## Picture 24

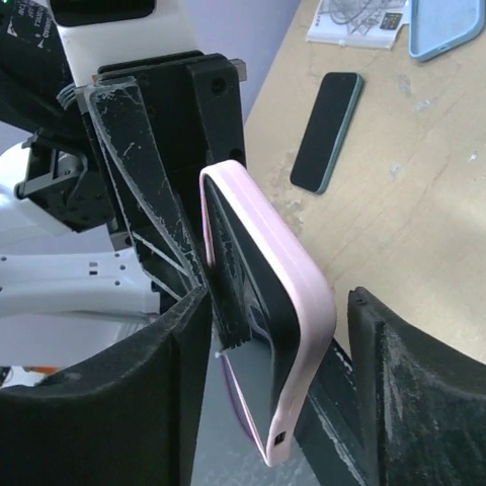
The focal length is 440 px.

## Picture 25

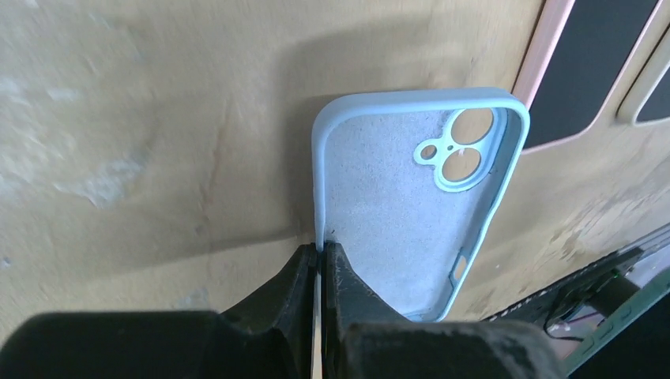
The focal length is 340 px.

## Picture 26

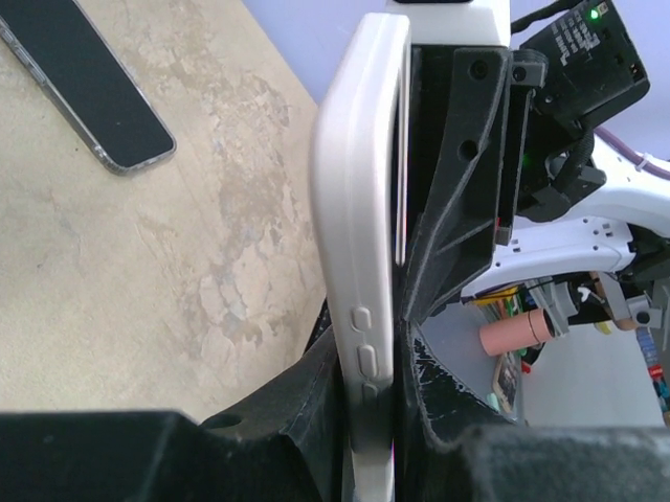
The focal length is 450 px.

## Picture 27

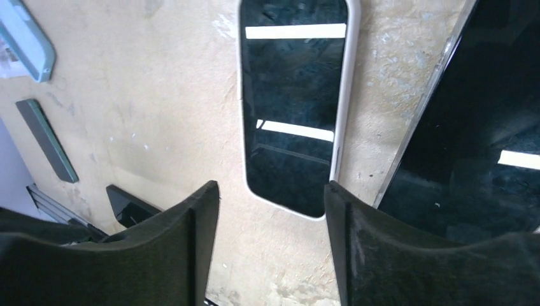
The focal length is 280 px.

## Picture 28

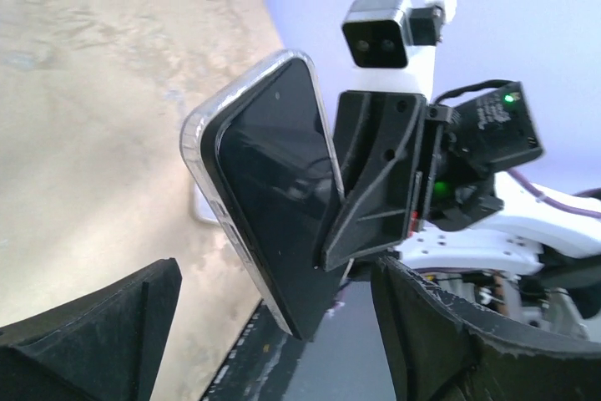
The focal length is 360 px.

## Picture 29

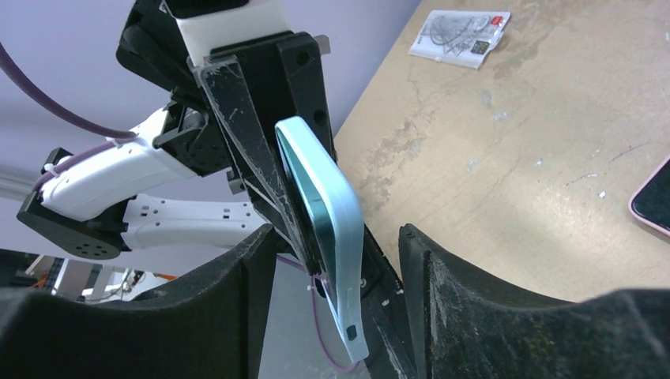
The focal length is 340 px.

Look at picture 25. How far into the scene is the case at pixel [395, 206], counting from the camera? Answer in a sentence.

The case at pixel [395, 206] appears at a camera distance of 14.8 cm.

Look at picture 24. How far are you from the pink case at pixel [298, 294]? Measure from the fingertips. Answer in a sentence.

The pink case at pixel [298, 294] sits 3.0 cm from the gripper's fingertips.

